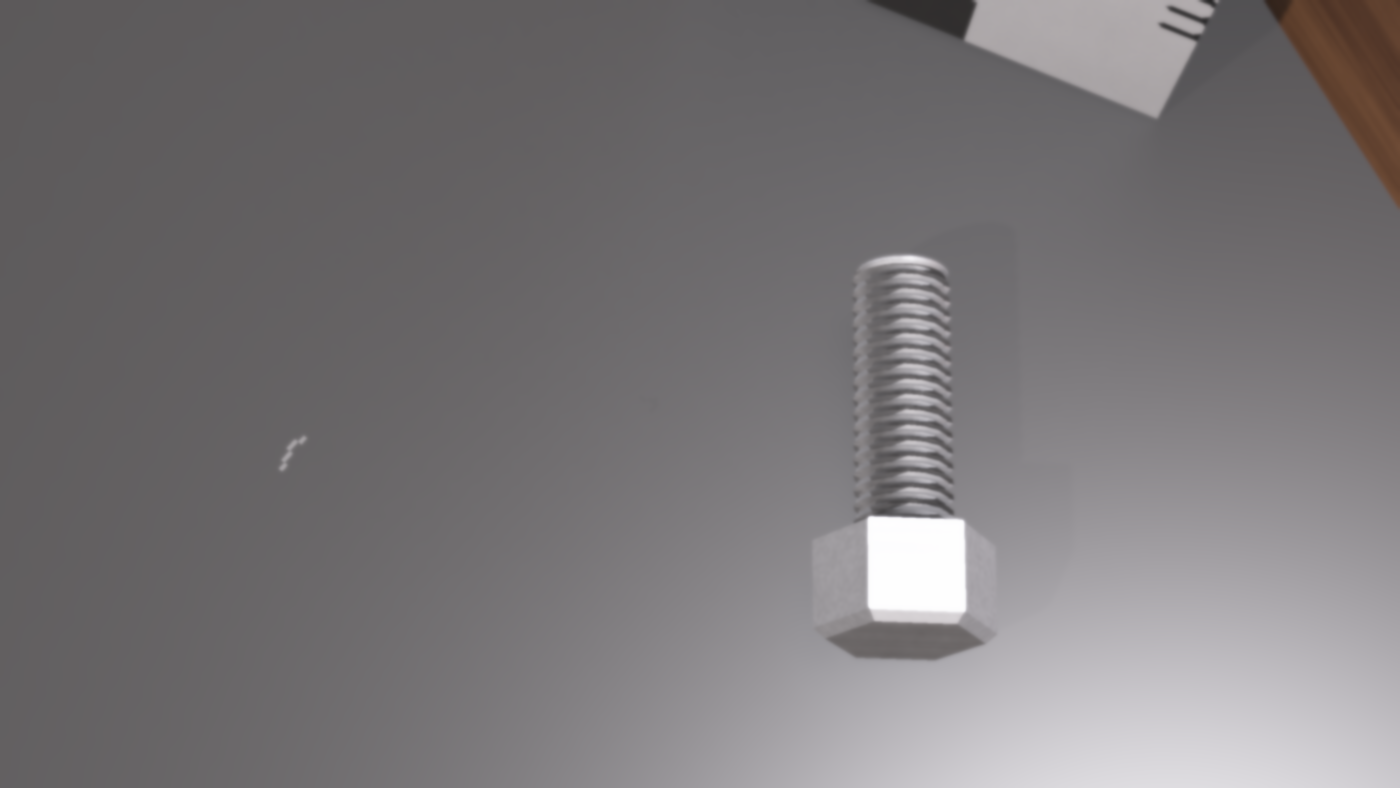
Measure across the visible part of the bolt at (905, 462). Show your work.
Physical size ≈ 6.4 cm
Edge pixels: (905, 255), (905, 659)
Size in the image = 659 − 255 = 404 px
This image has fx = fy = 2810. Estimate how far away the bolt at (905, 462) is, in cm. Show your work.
Depth = focal length × physical size ÷ size in the image = 2810 × 6.4 ÷ 404 = 44.5 cm
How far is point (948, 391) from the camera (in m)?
0.447
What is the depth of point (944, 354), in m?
0.446
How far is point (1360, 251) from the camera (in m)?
0.477
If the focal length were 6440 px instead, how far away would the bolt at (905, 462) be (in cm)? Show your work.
Depth = focal length × physical size ÷ size in the image = 6440 × 6.4 ÷ 404 = 102.0 cm
